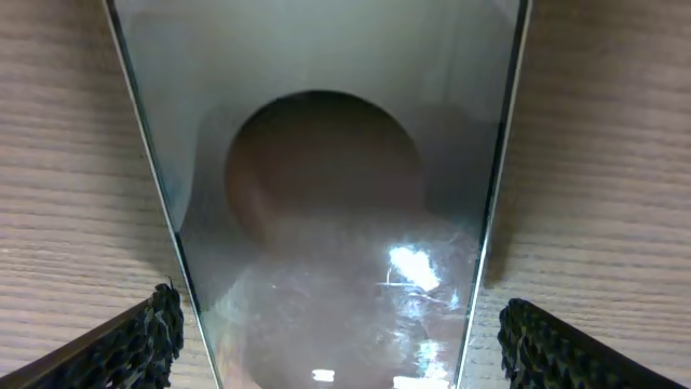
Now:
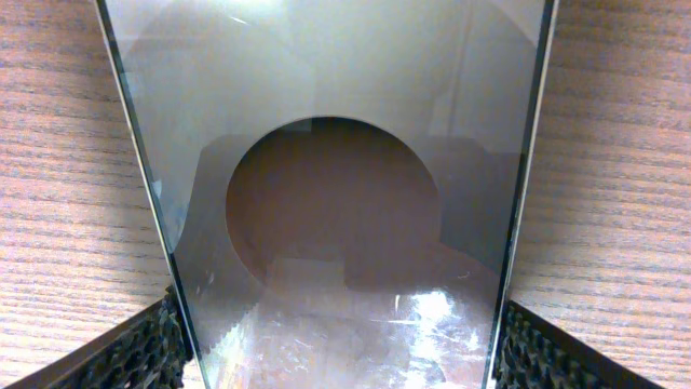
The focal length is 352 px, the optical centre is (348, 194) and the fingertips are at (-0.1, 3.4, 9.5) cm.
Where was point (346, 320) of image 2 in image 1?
[336, 282]
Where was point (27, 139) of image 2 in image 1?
[30, 110]
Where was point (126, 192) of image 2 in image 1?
[128, 163]
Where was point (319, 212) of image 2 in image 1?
[309, 181]
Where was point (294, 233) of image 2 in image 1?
[286, 201]
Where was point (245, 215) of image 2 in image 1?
[242, 189]
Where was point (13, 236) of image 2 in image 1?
[19, 203]
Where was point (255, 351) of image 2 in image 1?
[252, 312]
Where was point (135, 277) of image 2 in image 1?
[139, 243]
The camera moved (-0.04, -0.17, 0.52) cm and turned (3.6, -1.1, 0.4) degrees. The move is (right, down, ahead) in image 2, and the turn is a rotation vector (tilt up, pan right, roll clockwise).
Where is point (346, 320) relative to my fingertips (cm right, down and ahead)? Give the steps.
Match in image 1: (336, 282)
Lens distortion: small
With the camera's turn undone = (336, 282) rotated by (-3.6, 1.1, -0.4) degrees = (343, 306)
Parallax in y = 306 − 320 = -14 px
Pixels from centre = 306 − 194 = 112 px
Depth = (focal length × move down − pixels from centre × move ahead) ÷ parallax = (352 × (-0.17) − 112 × 0.52) ÷ (-14) = (-59.84 − 58.24) ÷ (-14) = -118.08 ÷ (-14) = 8.4 cm
Right of the camera = (x − centre x) × depth ÷ focal length = (346 − 348) × 8.4 ÷ 352 = 0.0 cm
Down from the camera = (y − centre y) × depth ÷ focal length = (320 − 194) × 8.4 ÷ 352 = 3.0 cm
Offset = (right, down, depth) − fingertips = (0.0, 3.0, 8.4) − (-0.1, 3.4, 9.5) = (0.1, -0.4, -1.1) cm
Between the fingers? yes
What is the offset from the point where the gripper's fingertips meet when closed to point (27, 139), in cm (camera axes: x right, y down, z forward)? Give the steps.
Match in image 1: (30, 110)
Lens distortion: small
With the camera's turn undone = (30, 110) rotated by (-3.6, 1.1, -0.4) degrees = (45, 136)
Parallax in x = 45 − 27 = 18 px
Pixels from centre = 45 − 348 = -303 px
Depth = (focal length × move right − pixels from centre × move ahead) ÷ parallax = (352 × (-0.04) − (-303) × 0.52) ÷ 18 = (-14.08 − (-157.56)) ÷ 18 = 143.48 ÷ 18 = 8.0 cm
Right of the camera = (x − centre x) × depth ÷ focal length = (27 − 348) × 8.0 ÷ 352 = -7.3 cm
Down from the camera = (y − centre y) × depth ÷ focal length = (139 − 194) × 8.0 ÷ 352 = -1.2 cm
Offset = (right, down, depth) − fingertips = (-7.3, -1.2, 8.0) − (-0.1, 3.4, 9.5) = (-7.2, -4.6, -1.5) cm
Between the fingers? no
